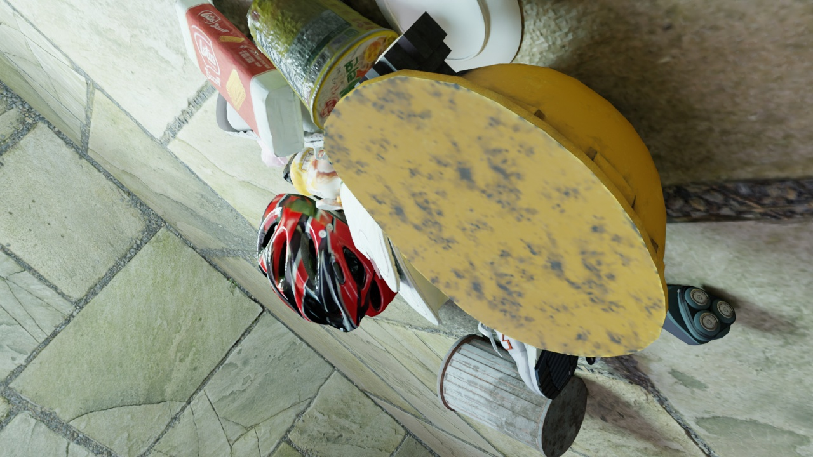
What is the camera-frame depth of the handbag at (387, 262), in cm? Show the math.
Edge pixels: (340, 197), (440, 308)
Real size across the view ≈ 15.8 cm
Size in the image = √((440 - 340)² + (308 - 197)²) = 149 px
Focal length ≈ 580 px
Depth = focal length × real size / size in the image = 580 × 15.8 / 149 = 61.5 cm
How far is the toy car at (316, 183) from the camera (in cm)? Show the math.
Edge pixels: (318, 149), (319, 208)
Real size across the view ≈ 8.2 cm
Size in the image = √((319 - 318)² + (208 - 149)²) = 59 px
Depth = focal length × real size / size in the image = 580 × 8.2 / 59 = 80.6 cm
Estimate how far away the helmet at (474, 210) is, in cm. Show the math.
Edge pixels: (339, 176), (659, 176)
Real size across the view ≈ 22.5 cm
Size in the image = 659 - 339 = 320 px
Depth = focal length × real size / size in the image = 580 × 22.5 / 320 = 40.8 cm
